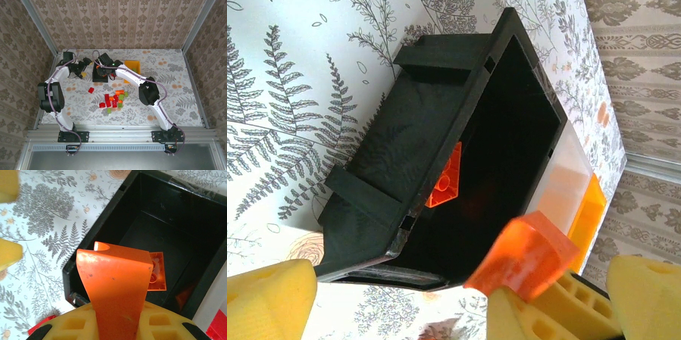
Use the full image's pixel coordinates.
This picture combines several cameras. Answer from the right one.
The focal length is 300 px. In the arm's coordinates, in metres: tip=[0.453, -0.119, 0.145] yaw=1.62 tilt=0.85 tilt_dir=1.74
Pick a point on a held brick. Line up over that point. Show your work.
Held brick: pixel (528, 254)
Going straight down, the gripper lands at: (299, 172)
Error right in the image: about 0.054 m
Error up in the image: about -0.028 m
Image right, in the arm's axes = (cos(yaw), sin(yaw)) = (cos(1.62), sin(1.62)) = (-0.049, 0.999)
Image up, in the arm's axes = (-sin(yaw), cos(yaw)) = (-0.999, -0.049)
Move = error right * image right + error up * image up = 0.054 * (-0.049, 0.999) + (-0.028) * (-0.999, -0.049) = (0.025, 0.055) m
New position = tip + move = (0.453, -0.119) + (0.025, 0.055) = (0.478, -0.064) m
Distance to move = sqrt(0.025^2 + 0.055^2) = 0.060 m
Already lined up (within 0.02 m)? 0.060 >= 0.02, so no
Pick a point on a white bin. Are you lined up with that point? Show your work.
White bin: pixel (566, 180)
Going straight down, the gripper lands at: (299, 172)
Error right in the image: about 0.255 m
Error up in the image: about -0.075 m
Image right, in the arm's axes = (cos(yaw), sin(yaw)) = (cos(1.62), sin(1.62)) = (-0.049, 0.999)
Image up, in the arm's axes = (-sin(yaw), cos(yaw)) = (-0.999, -0.049)
Move = error right * image right + error up * image up = 0.255 * (-0.049, 0.999) + (-0.075) * (-0.999, -0.049) = (0.062, 0.258) m
New position = tip + move = (0.453, -0.119) + (0.062, 0.258) = (0.515, 0.139) m
Distance to move = sqrt(0.062^2 + 0.258^2) = 0.265 m
Lined up (within 0.02 m)? 0.265 >= 0.02, so no
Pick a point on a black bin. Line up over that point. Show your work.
Black bin: pixel (399, 124)
Going straight down, the gripper lands at: (299, 172)
Error right in the image: about 0.050 m
Error up in the image: about 0.025 m
Image right, in the arm's axes = (cos(yaw), sin(yaw)) = (cos(1.62), sin(1.62)) = (-0.049, 0.999)
Image up, in the arm's axes = (-sin(yaw), cos(yaw)) = (-0.999, -0.049)
Move = error right * image right + error up * image up = 0.050 * (-0.049, 0.999) + 0.025 * (-0.999, -0.049) = (-0.027, 0.049) m
New position = tip + move = (0.453, -0.119) + (-0.027, 0.049) = (0.426, -0.070) m
Distance to move = sqrt((-0.027)^2 + 0.049^2) = 0.056 m
Already lined up (within 0.02 m)? 0.056 >= 0.02, so no
